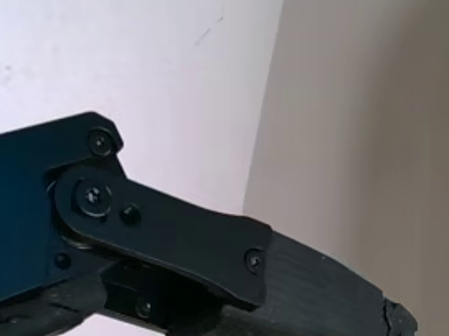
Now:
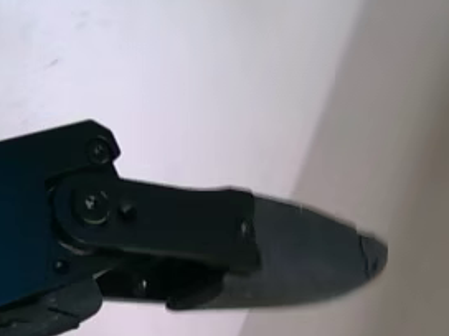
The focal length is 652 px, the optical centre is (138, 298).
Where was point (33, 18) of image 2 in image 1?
out of view
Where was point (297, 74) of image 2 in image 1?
[228, 107]
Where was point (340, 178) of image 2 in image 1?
[285, 202]
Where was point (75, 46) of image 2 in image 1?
[4, 101]
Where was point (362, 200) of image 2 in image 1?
[310, 220]
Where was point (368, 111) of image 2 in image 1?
[301, 133]
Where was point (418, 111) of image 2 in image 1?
[348, 127]
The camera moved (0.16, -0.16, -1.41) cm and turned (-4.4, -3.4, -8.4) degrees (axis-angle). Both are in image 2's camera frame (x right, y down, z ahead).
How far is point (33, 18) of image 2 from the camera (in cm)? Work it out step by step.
Match in image 1: out of view, so can't triangulate
Depth by eye ≈ 31.5 cm
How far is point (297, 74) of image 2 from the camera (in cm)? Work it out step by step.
Match in image 1: (228, 107)
Lens distortion: small
Corrected for the turn = (228, 107) rotated by (4.4, 3.4, 8.4) degrees = (302, 68)
Shift in y = 68 − 74 = -6 px, too small to triangulate
Depth by eye ≈ 67.3 cm
